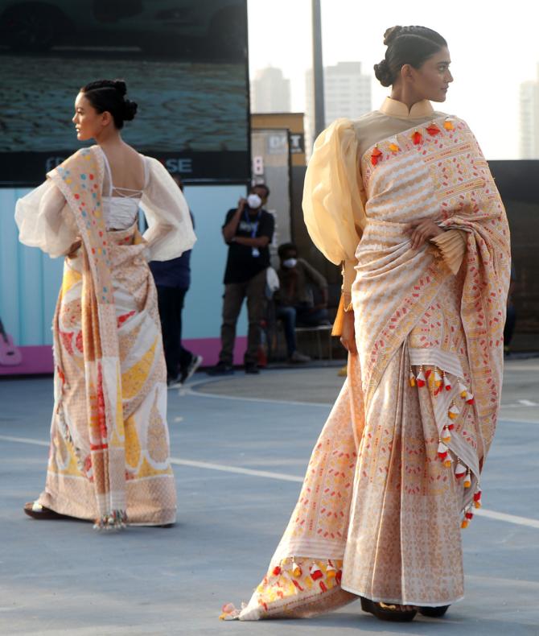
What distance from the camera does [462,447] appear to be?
4637 millimetres

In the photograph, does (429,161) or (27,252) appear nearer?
(429,161)

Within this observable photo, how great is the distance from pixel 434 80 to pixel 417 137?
0.19m

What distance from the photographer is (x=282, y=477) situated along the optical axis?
7.93 metres

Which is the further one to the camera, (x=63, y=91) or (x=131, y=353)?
(x=63, y=91)

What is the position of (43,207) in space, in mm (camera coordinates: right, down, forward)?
(-1018, -497, 6809)

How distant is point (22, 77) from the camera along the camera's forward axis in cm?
1667

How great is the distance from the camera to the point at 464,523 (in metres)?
4.67

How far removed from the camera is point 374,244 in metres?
4.78

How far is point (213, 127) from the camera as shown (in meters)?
17.5

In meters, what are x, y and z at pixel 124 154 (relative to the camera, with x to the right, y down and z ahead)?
(-0.66, -0.74, 6.88)

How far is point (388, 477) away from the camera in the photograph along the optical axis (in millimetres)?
4590

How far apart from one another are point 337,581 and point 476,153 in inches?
55.6

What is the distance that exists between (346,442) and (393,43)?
4.20ft

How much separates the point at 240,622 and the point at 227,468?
381 centimetres

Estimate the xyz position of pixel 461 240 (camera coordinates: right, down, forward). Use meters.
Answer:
(0.59, -0.24, 4.68)

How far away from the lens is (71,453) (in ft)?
22.6

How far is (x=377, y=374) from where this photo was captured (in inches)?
185

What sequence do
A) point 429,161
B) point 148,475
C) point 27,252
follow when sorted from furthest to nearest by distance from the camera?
1. point 27,252
2. point 148,475
3. point 429,161

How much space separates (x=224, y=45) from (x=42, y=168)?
8.44 feet

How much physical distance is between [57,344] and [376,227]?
8.53ft

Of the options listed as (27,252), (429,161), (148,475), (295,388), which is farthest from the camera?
(27,252)

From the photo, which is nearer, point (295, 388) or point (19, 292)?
point (295, 388)
